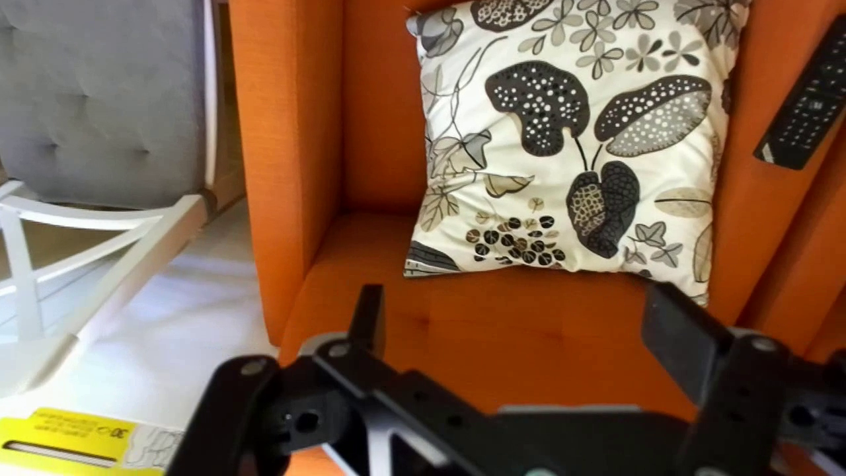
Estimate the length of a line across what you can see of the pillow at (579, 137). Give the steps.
Actual size ≈ 39.2 cm
Endpoints: (426, 123), (721, 151)
Size in the image = √((721 − 426)² + (151 − 123)²) = 296 px
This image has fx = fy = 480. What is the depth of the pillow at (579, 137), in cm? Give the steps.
Distance = focal length × actual size ÷ size in the image = 480 × 39.2 ÷ 296 = 63.6 cm
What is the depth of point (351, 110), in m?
0.80
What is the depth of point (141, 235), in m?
0.79
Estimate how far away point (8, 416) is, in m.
0.60
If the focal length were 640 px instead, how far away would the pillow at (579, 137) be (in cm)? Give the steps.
Distance = focal length × actual size ÷ size in the image = 640 × 39.2 ÷ 296 = 84.8 cm
